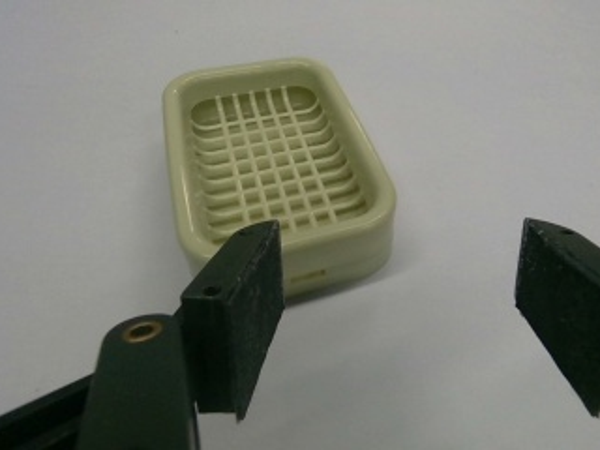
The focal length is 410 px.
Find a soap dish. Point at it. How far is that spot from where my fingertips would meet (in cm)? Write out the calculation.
Where the fingertips would meet: pixel (392, 252), depth ≈ 11.4 cm
Soap dish: pixel (274, 160), depth ≈ 19.4 cm
Forward = object depth - fingertip depth = 19.4 - 11.4 = 8.0 cm
Right of the fingertips ≈ -4.9 cm
Down from the fingertips ≈ -3.8 cm
Distance = √(forward² + right² + down²) = √(8.0² + (-4.9)² + (-3.8)²) = 10.1 cm
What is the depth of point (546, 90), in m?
0.270
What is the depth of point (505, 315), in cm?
16.8
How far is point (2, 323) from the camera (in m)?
0.154
